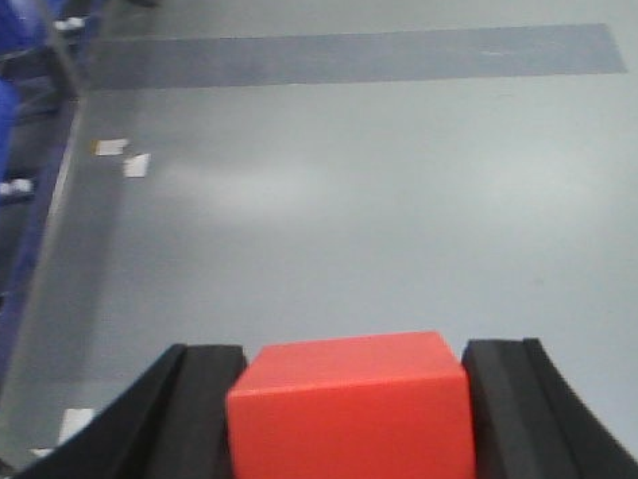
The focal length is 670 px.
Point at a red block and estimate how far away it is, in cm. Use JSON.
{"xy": [351, 429], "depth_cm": 10.1}
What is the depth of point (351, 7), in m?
1.805
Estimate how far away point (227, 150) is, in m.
1.504
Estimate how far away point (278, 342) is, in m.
1.223
